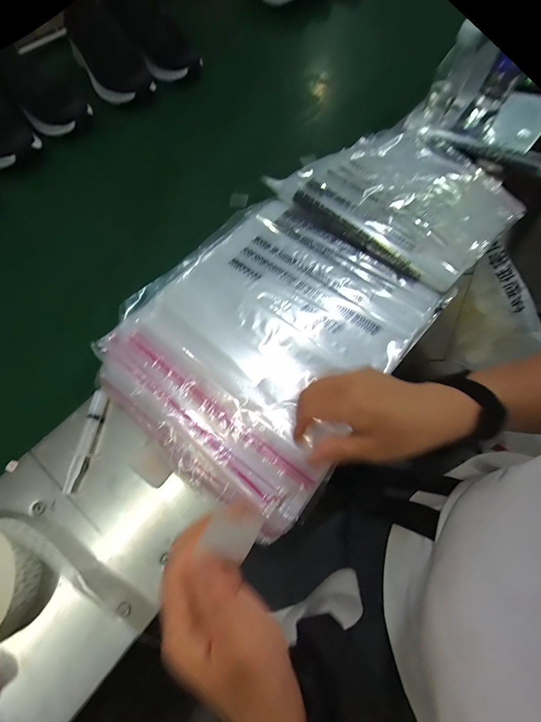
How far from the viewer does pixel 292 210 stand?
47.3 centimetres

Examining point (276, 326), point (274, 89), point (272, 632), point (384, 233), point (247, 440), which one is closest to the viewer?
point (272, 632)

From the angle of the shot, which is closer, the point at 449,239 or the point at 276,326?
the point at 276,326

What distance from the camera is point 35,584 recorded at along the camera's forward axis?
1.073 feet

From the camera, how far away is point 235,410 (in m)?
0.350

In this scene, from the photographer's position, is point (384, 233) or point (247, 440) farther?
point (384, 233)

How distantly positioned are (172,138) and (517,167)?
67.6cm

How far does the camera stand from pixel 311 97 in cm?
114.9

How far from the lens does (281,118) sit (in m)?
1.320

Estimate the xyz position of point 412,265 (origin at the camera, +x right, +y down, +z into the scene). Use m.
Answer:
(0.187, -0.125, 0.417)

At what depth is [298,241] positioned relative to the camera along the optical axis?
0.453 m

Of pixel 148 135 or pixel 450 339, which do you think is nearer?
pixel 148 135

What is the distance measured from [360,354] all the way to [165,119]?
0.683m

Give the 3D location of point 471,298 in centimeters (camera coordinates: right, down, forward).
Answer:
(52.4, -16.2, 82.8)

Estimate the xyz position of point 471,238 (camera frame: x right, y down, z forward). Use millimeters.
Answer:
(300, -183, 474)

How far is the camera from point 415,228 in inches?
17.48

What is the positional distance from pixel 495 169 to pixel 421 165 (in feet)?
0.522

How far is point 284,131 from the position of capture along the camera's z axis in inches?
52.83

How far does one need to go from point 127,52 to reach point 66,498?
0.883 metres

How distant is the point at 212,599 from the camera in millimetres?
175

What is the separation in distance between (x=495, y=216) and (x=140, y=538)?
662 mm

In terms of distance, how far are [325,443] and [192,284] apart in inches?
10.66

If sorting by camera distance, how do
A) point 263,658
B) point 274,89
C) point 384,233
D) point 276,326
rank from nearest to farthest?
point 263,658 < point 276,326 < point 384,233 < point 274,89
